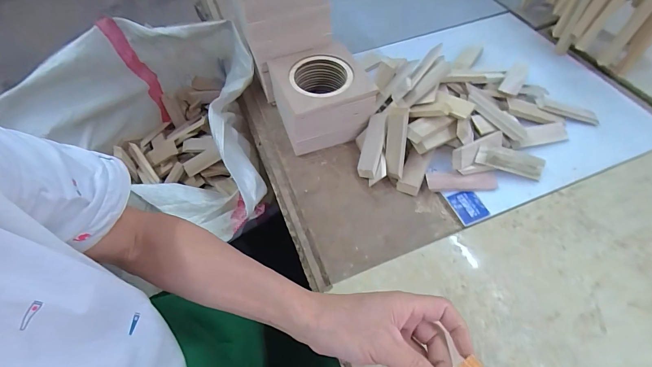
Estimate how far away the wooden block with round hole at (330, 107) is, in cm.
48.6
